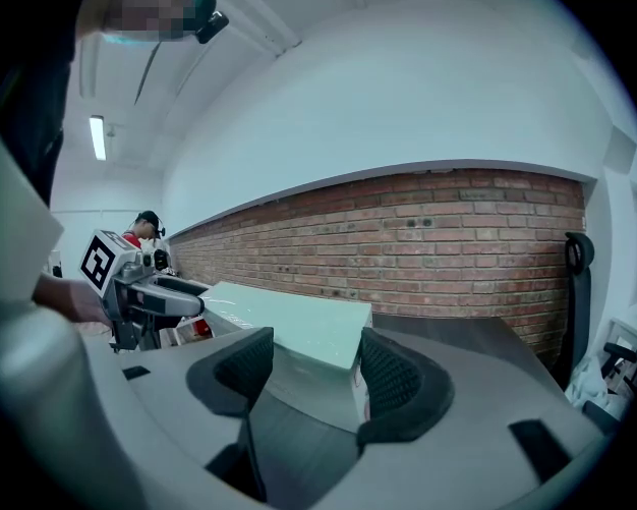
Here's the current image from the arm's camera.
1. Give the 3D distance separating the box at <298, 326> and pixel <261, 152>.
110.3 centimeters
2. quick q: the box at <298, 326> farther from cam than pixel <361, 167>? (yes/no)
no
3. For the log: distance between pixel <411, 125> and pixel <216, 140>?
169.9 centimeters
